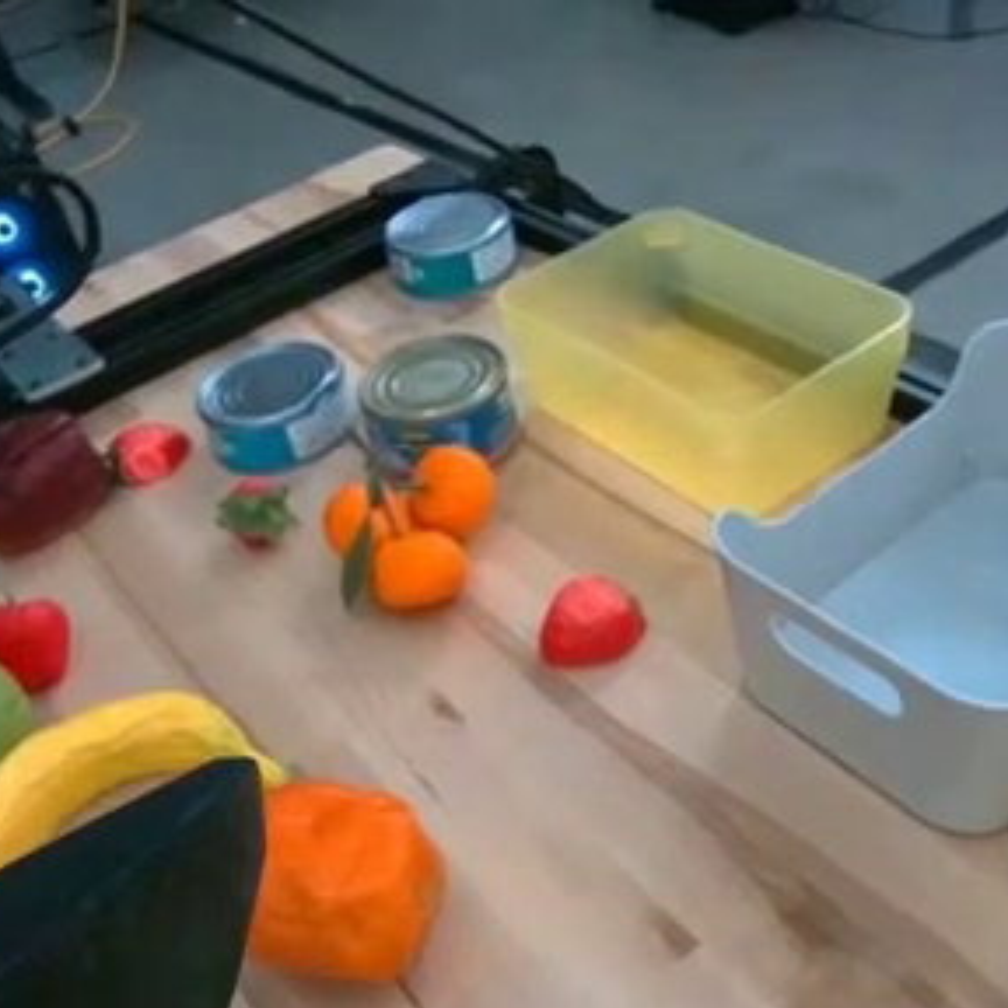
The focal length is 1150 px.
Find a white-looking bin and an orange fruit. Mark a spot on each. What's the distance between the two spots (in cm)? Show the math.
White-looking bin: pixel (964, 600), depth ≈ 48.1 cm
Orange fruit: pixel (449, 502), depth ≈ 53.5 cm
Gap in the image plane ≈ 22.7 cm
Depth gap = 53.5 − 48.1 = 5.4 cm
Straight-line distance = √(gap in the image plane² + depth gap²) = √(22.7² + 5.4²) = 23.3 cm
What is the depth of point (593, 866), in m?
0.417
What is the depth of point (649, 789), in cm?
43.9
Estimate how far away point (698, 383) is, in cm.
62.4
